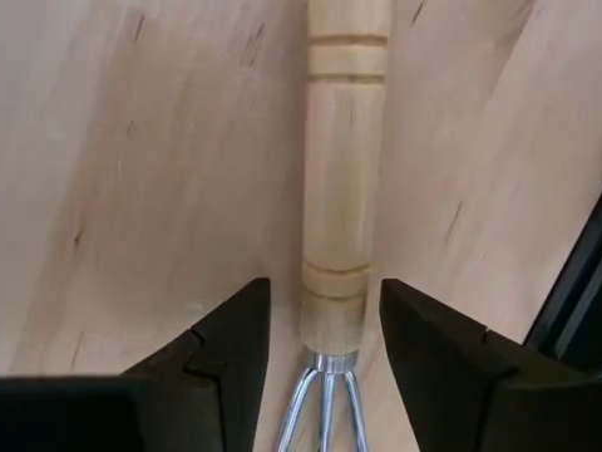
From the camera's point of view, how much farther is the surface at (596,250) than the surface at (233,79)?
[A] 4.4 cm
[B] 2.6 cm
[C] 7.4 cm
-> A
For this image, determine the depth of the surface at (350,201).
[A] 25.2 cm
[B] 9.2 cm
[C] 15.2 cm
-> B
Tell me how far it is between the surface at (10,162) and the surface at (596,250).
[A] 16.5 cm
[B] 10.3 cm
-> A
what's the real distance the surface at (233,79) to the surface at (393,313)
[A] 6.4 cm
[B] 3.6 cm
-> A
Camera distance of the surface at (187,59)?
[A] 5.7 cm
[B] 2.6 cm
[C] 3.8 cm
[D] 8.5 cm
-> D
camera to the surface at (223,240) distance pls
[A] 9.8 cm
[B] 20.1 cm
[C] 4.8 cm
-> A
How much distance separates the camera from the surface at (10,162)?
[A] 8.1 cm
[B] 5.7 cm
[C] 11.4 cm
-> A
